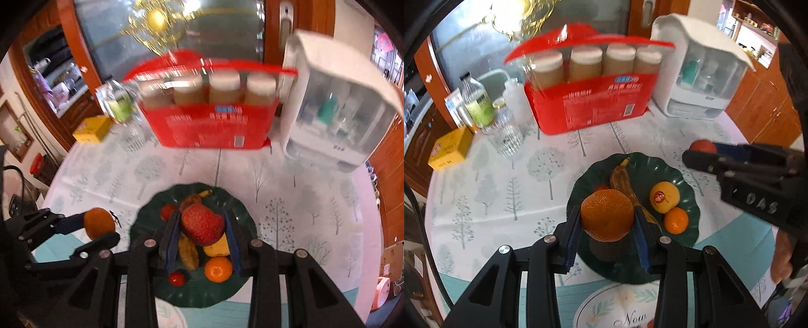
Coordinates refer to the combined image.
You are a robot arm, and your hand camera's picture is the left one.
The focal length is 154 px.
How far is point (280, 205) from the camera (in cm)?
29.0
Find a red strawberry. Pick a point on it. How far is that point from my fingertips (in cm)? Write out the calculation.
Where the fingertips would meet: pixel (203, 215), depth ≈ 12.9 cm
Red strawberry: pixel (202, 224), depth ≈ 10.6 cm
Ahead = object depth - fingertip depth = 10.6 - 12.9 = -2.3 cm
Right of the fingertips ≈ -0.1 cm
Down from the fingertips ≈ 0.0 cm
Distance = sqrt(ahead^2 + right^2 + down^2) = sqrt((-2.3)^2 + (-0.1)^2 + 0.0^2) = 2.3 cm
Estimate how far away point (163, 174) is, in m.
0.363
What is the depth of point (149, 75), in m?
0.231
